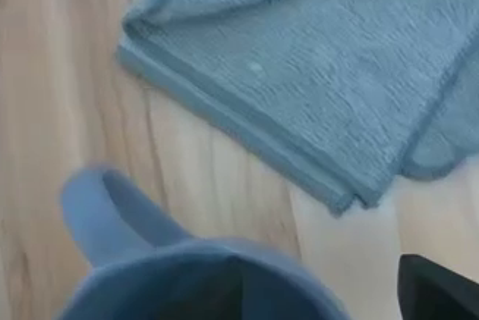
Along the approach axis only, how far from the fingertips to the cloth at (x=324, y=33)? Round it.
The forward distance from the fingertips along the approach axis to the cloth at (x=324, y=33) is 11 centimeters.

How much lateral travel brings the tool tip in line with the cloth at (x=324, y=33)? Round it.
Measured sideways from the fingers, the position of the cloth at (x=324, y=33) is 1 centimeter to the right.

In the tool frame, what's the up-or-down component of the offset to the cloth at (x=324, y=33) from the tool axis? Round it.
For the arm to point straight at the cloth at (x=324, y=33), its up/down shift in the gripper's own frame is 5 centimeters up.

